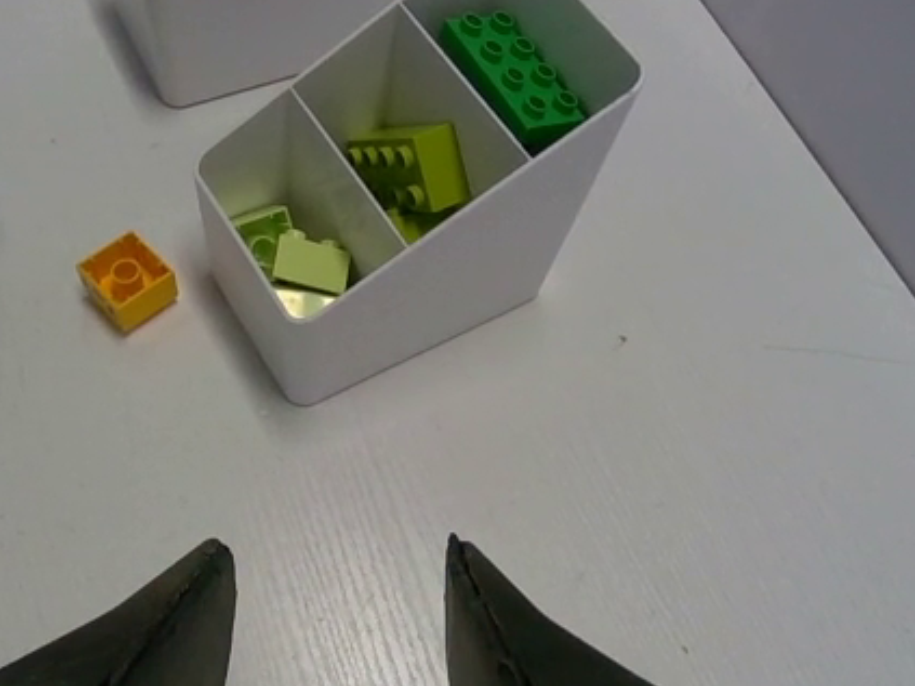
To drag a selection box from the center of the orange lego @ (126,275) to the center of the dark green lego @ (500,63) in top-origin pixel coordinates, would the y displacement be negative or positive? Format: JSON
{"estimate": "negative"}
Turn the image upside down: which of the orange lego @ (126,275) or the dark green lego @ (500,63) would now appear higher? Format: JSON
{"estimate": "the orange lego"}
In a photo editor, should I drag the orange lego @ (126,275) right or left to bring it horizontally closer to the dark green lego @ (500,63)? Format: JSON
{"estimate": "right"}
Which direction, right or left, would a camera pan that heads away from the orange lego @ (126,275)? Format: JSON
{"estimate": "right"}
